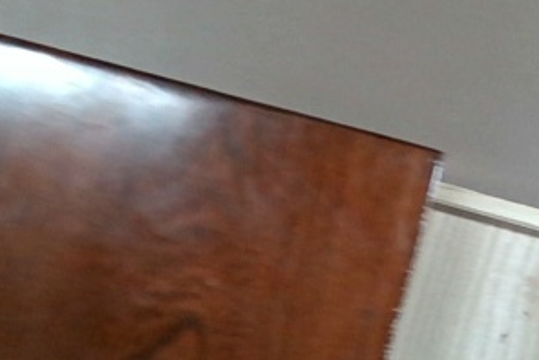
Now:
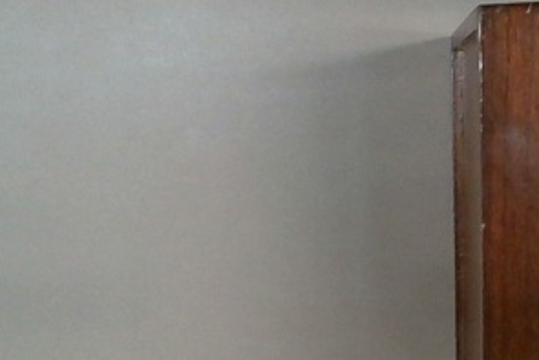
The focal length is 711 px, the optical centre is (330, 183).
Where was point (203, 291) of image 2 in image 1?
out of view
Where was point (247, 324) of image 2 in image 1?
out of view
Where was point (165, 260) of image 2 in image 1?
out of view
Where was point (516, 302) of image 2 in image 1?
out of view
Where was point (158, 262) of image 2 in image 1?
out of view
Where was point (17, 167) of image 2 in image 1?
out of view
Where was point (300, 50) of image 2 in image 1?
out of view
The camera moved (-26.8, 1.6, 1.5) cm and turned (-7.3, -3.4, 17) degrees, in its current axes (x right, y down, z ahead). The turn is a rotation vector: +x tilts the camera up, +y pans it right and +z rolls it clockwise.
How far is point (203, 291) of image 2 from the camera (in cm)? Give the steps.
In image 1: out of view, so can't triangulate
Depth ≈ 61.4 cm
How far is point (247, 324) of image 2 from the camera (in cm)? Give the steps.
In image 1: out of view, so can't triangulate
Depth ≈ 61.4 cm
